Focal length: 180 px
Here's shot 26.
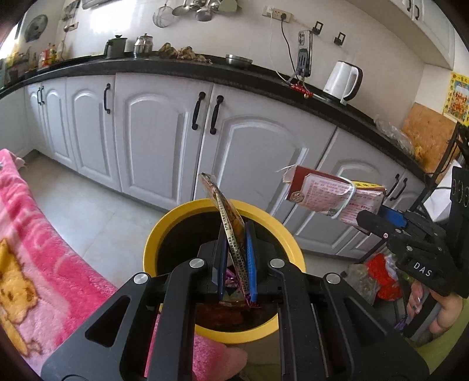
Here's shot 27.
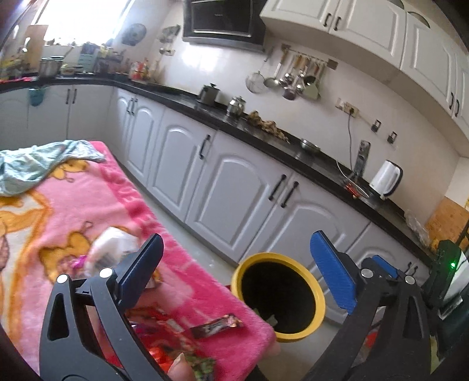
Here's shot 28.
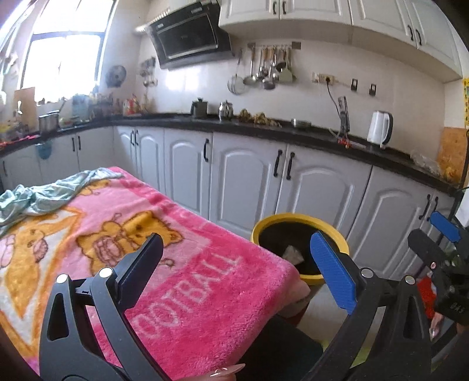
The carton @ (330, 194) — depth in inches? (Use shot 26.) around 5.9 inches
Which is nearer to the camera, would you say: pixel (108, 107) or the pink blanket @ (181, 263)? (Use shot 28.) the pink blanket @ (181, 263)
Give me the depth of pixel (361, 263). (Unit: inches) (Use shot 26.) around 29.9 inches
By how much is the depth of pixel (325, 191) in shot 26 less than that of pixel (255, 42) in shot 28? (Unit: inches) 37.8 inches
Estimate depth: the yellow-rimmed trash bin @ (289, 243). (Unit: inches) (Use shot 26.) around 12.7 inches
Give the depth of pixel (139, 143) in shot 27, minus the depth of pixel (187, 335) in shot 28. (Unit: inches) 37.6 inches
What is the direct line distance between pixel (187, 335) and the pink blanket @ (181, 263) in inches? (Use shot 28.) around 5.2 inches
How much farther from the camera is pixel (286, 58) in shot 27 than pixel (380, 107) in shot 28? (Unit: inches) 7.2 inches
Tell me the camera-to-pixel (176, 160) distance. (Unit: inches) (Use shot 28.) around 43.8 inches
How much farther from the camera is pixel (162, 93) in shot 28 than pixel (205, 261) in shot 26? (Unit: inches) 64.3 inches
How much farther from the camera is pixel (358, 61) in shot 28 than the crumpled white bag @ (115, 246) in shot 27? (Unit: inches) 24.8 inches
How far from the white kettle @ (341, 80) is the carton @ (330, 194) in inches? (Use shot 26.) around 33.1 inches
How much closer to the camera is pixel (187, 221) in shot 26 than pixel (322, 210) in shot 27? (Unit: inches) 13.0 inches
